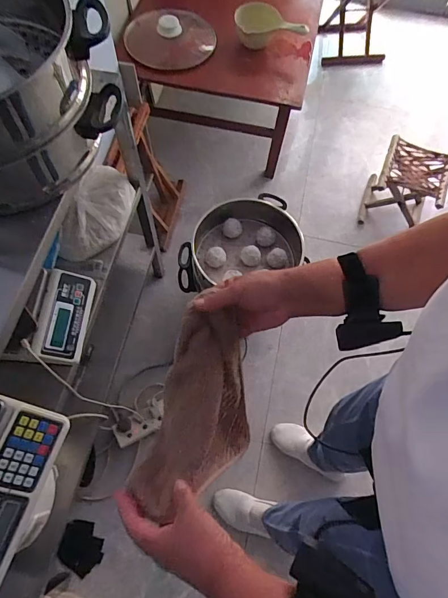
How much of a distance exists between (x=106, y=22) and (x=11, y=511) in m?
0.768

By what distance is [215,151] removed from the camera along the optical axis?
1823mm

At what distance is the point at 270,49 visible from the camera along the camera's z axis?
1369mm

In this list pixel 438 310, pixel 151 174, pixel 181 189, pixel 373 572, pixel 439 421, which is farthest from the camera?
pixel 181 189

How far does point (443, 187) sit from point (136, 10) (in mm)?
1381

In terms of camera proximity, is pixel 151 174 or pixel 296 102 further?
pixel 151 174

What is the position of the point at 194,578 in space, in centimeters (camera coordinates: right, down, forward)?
(-2.9, 27.3, 37.7)

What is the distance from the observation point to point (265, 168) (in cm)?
168.1

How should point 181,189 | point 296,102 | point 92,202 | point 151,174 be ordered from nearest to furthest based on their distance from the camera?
point 92,202 → point 296,102 → point 151,174 → point 181,189

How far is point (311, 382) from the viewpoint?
133.2 centimetres

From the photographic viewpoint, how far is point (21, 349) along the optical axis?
737 mm

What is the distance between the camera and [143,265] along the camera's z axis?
1.358 metres

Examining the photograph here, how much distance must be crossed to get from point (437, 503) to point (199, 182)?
1.636 m

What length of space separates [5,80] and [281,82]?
102.2cm

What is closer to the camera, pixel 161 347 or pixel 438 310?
pixel 438 310

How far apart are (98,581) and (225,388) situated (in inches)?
36.97

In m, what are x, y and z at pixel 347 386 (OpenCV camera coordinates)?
(0.397, 0.282, 1.241)

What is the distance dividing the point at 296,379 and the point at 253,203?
0.614m

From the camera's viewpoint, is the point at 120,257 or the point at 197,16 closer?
the point at 120,257

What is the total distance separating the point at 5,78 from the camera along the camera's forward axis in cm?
56.3

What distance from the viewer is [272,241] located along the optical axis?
47.98 inches

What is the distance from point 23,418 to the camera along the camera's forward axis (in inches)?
26.89

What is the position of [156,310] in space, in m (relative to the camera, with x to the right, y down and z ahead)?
(-0.247, 0.041, 1.416)
